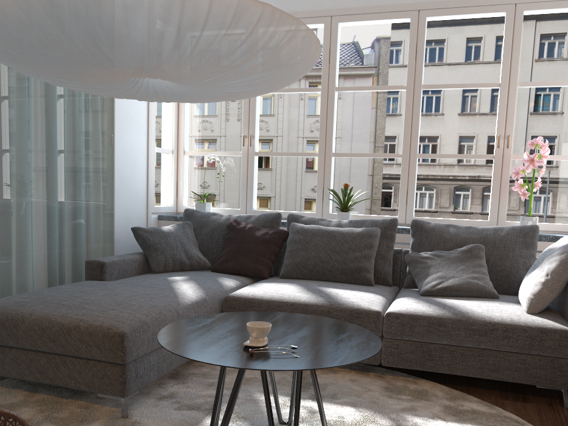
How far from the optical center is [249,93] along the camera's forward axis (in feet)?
8.24

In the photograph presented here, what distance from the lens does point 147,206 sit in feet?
14.8

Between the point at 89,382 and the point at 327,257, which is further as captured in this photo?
the point at 327,257

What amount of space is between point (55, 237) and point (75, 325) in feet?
4.28

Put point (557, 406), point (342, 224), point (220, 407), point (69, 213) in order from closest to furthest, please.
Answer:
1. point (220, 407)
2. point (557, 406)
3. point (69, 213)
4. point (342, 224)

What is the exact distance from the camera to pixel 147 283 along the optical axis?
3262 mm

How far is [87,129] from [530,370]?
10.3 feet

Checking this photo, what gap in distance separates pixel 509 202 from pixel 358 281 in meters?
54.4

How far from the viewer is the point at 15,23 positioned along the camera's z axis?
183 cm

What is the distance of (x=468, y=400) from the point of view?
267 centimetres

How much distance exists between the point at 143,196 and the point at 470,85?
272 cm

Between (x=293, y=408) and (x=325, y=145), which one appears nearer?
(x=293, y=408)

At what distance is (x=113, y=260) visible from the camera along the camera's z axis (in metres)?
3.50

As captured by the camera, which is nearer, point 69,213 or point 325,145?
point 69,213

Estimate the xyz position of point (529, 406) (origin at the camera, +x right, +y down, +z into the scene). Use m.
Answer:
(1.23, 0.97, 2.64)

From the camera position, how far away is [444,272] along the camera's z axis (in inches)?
131

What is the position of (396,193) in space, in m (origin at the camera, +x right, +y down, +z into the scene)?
(12.20, -2.11, 59.09)

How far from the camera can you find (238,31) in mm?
1878

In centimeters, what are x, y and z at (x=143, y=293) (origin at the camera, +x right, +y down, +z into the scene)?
(-78, 44, 296)

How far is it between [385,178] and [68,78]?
193ft

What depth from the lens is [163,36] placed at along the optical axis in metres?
1.83

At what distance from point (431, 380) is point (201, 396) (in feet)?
4.31

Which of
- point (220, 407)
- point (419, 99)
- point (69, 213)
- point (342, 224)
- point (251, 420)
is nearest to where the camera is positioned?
point (220, 407)
